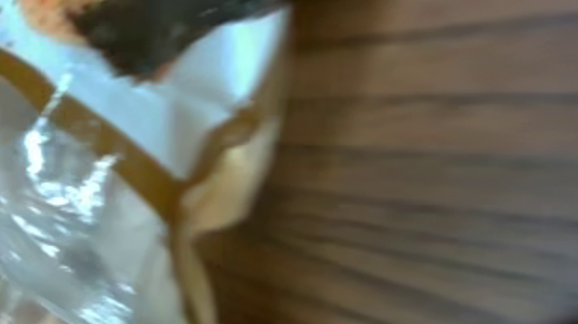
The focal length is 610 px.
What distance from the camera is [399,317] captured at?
105mm

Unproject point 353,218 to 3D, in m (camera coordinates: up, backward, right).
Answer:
(-0.010, -0.103, 0.010)

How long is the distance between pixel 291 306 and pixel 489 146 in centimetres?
5.6

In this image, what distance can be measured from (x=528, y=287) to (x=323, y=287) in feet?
0.123

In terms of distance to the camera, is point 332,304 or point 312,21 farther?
point 332,304

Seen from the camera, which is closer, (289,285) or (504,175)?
(504,175)

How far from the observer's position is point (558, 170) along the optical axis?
80 millimetres

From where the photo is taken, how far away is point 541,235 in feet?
0.276

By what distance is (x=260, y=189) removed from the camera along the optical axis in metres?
0.115

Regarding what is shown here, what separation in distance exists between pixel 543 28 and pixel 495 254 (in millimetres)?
32

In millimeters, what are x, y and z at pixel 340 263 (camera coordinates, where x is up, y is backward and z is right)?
(-18, -109, 9)

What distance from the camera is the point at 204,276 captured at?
0.450 feet

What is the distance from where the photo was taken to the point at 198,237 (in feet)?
0.437

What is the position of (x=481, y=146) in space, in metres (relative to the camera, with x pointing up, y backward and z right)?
(0.002, -0.084, 0.025)

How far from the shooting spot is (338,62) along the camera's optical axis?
3.66 inches

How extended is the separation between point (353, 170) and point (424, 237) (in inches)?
0.59

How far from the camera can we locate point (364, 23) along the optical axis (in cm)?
8.8

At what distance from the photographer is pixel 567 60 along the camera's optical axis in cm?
7.4

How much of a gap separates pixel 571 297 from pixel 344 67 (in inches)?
1.75

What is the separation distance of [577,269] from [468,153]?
0.066ft
